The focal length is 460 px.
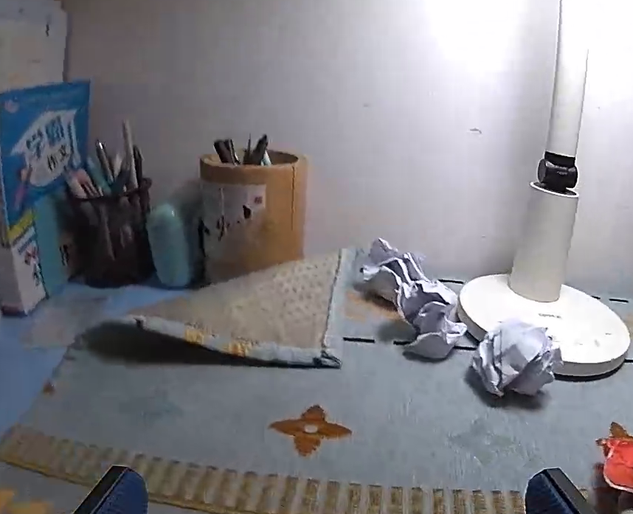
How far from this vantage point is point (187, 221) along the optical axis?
405 millimetres

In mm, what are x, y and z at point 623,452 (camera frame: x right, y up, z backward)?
(152, -89, -171)

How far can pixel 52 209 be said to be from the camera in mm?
401

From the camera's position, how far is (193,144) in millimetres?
448

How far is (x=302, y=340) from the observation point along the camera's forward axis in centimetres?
31.6

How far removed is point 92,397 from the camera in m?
0.259

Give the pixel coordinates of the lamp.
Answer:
(548, 320)

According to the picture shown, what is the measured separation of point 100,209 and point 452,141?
0.343m

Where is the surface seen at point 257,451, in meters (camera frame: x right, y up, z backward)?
(-0.032, -0.101, -0.221)

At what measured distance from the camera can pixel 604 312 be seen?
0.352 m

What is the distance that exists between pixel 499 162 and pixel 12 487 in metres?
0.466

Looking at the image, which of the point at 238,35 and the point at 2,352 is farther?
the point at 238,35

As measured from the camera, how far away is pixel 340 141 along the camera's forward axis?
1.415 feet

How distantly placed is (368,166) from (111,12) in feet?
1.079

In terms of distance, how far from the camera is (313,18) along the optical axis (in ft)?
1.298

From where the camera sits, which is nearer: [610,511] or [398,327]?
[610,511]

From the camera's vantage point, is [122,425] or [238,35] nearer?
[122,425]

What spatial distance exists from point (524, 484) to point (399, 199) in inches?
11.88
